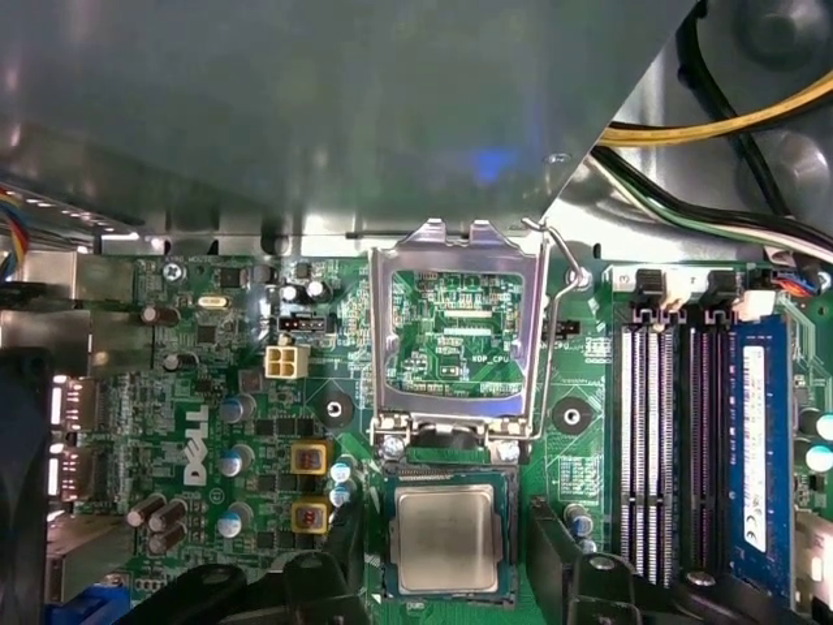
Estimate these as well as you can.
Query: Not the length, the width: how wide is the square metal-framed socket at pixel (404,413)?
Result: Maybe 48 mm.
